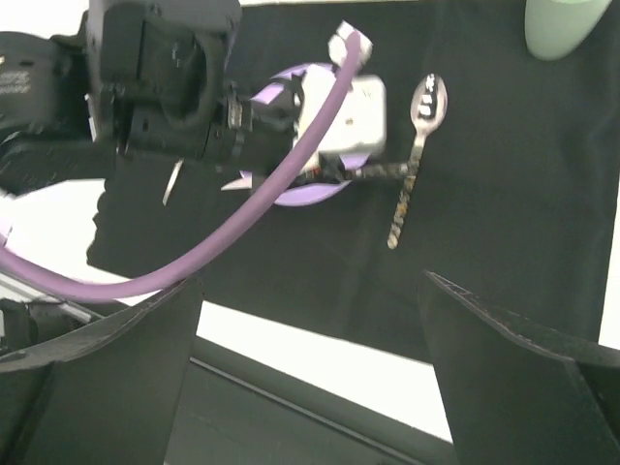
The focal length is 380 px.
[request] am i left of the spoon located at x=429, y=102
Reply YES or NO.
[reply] YES
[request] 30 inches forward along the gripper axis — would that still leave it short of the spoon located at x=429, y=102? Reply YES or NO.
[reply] NO
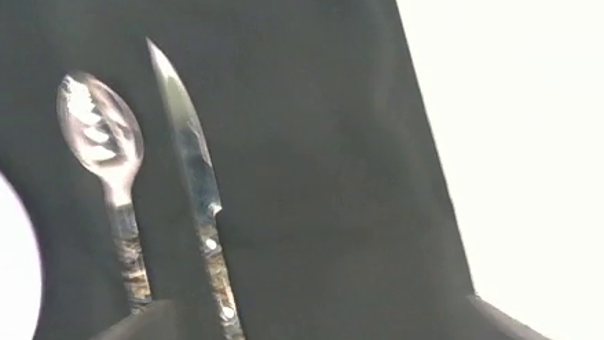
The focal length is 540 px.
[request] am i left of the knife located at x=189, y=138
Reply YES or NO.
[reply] NO
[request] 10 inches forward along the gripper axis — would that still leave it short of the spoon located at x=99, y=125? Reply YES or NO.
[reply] NO
